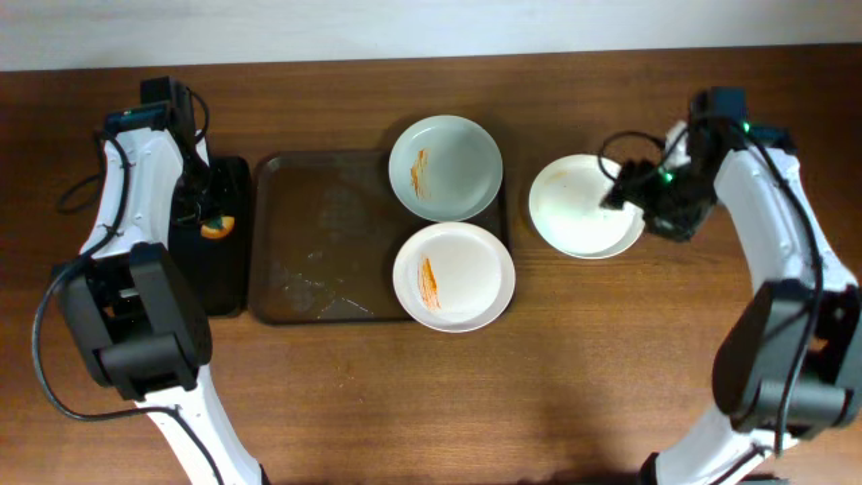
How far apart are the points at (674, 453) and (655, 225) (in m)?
0.282
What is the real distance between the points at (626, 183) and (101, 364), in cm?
62.5
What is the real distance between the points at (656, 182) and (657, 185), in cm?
0.8
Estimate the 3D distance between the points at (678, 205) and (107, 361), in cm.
63.0
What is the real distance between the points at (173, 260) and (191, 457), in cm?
21.0
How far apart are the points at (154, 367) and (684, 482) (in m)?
0.532
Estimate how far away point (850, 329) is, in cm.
48.6
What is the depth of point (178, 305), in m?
0.517
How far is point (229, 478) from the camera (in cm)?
63.3
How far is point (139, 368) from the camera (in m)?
0.532
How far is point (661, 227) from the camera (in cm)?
78.9
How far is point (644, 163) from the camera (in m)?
0.783
